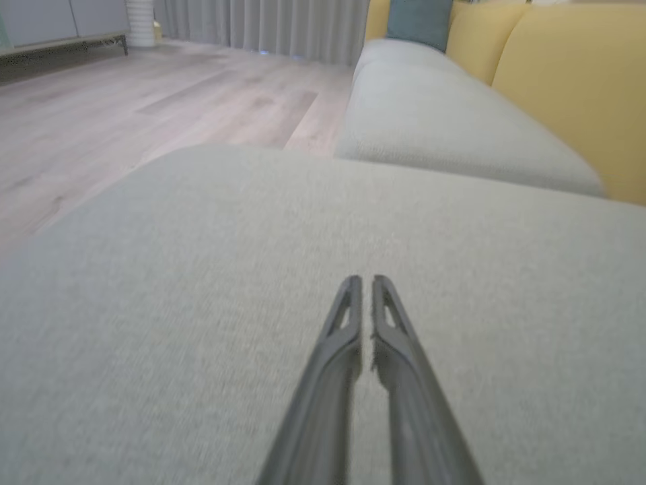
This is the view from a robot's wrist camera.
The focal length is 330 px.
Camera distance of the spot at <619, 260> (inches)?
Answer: Depth: 10.9 inches.
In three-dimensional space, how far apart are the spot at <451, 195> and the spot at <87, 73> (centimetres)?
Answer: Roughly 254.4 centimetres in a straight line.
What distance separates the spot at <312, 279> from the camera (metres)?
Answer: That's 0.245 metres.
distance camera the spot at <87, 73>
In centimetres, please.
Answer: The spot at <87, 73> sits about 214.0 centimetres away.
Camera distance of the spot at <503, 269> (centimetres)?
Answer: Looks like 26.1 centimetres.
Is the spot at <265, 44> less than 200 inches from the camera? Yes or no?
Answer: yes
